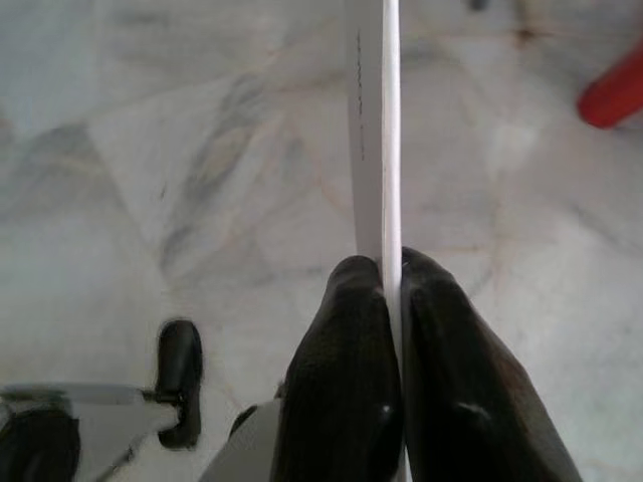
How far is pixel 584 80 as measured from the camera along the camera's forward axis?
0.852 metres

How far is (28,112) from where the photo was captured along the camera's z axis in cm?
83.8

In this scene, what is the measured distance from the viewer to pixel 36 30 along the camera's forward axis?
86.1cm

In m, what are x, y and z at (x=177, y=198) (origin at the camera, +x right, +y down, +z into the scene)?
(-0.254, -0.076, 0.734)

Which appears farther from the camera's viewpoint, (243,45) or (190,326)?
(243,45)

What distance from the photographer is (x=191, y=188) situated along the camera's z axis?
0.736 meters

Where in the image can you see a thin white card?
[375, 130]

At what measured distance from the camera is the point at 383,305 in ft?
0.225

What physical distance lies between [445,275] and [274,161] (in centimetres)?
68.6

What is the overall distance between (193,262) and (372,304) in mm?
679

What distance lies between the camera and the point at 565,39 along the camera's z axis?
0.866m

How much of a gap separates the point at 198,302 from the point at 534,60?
837mm

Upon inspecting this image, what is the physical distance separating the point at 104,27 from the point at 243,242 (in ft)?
1.872

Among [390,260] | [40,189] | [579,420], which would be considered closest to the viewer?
[390,260]

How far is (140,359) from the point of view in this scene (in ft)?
2.254

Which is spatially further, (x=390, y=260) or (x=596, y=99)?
(x=596, y=99)

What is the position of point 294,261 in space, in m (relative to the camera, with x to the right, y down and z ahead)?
(-0.040, 0.036, 0.694)

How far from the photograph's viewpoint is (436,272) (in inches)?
2.93
